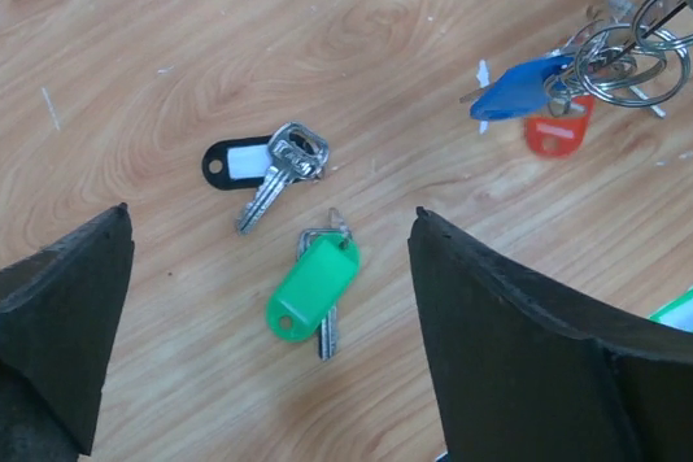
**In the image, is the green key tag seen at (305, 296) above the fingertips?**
No.

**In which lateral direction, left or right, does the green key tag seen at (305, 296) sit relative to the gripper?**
Relative to my fingers, the green key tag seen at (305, 296) is on my right.

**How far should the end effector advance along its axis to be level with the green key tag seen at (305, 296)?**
Moving straight along its axis, the tool tip reaches the level of the green key tag seen at (305, 296) after 0.017m.

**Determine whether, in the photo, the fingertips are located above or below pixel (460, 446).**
The fingertips appear above pixel (460, 446) in the photo.

